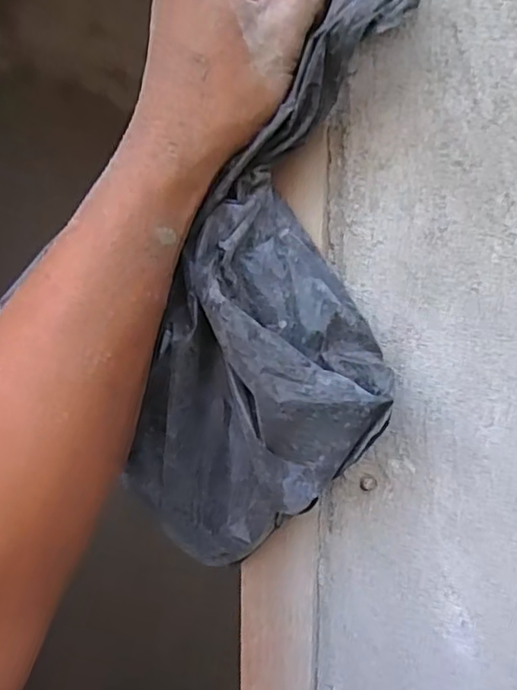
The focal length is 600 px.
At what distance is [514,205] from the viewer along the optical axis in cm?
26.7

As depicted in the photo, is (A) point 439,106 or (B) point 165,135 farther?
(A) point 439,106

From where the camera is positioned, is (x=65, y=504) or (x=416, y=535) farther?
(x=416, y=535)

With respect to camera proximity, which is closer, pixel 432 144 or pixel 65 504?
pixel 65 504

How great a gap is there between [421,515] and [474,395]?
0.065 metres

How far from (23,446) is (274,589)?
183 mm

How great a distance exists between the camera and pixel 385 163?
0.287 meters

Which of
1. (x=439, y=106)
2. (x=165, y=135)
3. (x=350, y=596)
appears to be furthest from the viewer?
(x=350, y=596)

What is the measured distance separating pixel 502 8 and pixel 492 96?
0.035m

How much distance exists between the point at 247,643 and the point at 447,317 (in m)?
0.215

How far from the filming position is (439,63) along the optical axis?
0.903 feet

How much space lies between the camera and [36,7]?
1114mm

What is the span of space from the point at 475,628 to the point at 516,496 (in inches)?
2.82

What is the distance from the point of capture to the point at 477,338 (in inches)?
10.91

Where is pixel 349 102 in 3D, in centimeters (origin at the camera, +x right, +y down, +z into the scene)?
(4.3, -11.3, 29.3)

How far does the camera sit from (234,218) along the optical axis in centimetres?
27.5

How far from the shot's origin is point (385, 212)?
0.289m

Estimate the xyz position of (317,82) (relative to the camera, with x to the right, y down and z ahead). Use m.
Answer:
(0.024, -0.106, 0.255)

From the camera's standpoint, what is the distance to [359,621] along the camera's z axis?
30.9cm

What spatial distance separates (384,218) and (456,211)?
0.033 m

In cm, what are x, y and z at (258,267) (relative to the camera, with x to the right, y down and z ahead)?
(0.0, -3.5, 27.8)

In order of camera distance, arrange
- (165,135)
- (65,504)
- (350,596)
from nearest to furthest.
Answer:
(65,504)
(165,135)
(350,596)

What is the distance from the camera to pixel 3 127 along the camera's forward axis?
43.10 inches
